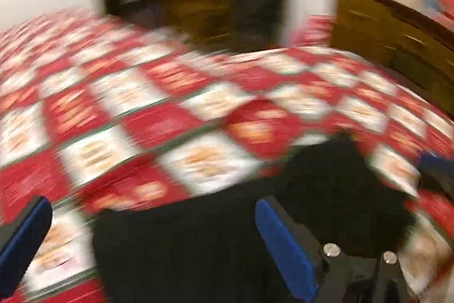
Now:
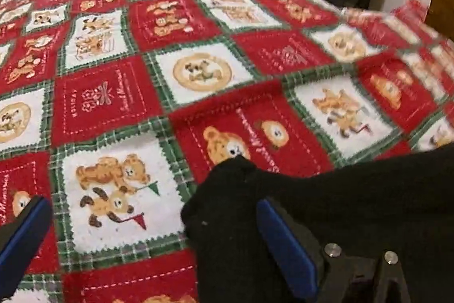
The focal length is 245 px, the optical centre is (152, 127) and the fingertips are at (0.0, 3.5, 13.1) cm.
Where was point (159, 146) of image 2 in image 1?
[72, 215]
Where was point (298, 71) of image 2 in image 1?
[170, 139]
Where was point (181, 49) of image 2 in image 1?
[81, 139]
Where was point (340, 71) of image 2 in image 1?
[208, 128]
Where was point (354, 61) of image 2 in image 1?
[222, 116]
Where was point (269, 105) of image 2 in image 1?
[147, 171]
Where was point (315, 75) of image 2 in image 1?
[185, 138]
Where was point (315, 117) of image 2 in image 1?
[184, 172]
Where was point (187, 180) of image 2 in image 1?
[93, 233]
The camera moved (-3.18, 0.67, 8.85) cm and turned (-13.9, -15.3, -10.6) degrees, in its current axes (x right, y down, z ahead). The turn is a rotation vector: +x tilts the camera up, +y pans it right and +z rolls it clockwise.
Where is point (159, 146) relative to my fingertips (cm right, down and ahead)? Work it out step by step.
In image 1: (72, 215)
Lens distortion: too large to triangulate
Depth by eye: about 17.2 cm
Right of the camera = (x - centre x) * depth / focal length = (159 - 152) * 17.2 / 245 = 0.5 cm
Down from the camera = (y - centre y) * depth / focal length = (146 - 127) * 17.2 / 245 = 1.3 cm
From the fingertips = (right, down, depth) - fingertips = (0.5, 1.3, 17.2) - (0.0, 3.5, 13.1) = (0.5, -2.2, 4.1) cm
Between the fingers? no
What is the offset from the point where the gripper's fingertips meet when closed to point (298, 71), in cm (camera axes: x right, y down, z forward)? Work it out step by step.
In image 1: (170, 139)
Lens distortion: too large to triangulate
Depth by eye: about 17.9 cm
Right of the camera: about 12.6 cm
Down from the camera: about -4.9 cm
From the fingertips = (right, down, depth) - fingertips = (12.6, -4.9, 17.9) - (0.0, 3.5, 13.1) = (12.6, -8.4, 4.8) cm
Between the fingers? no
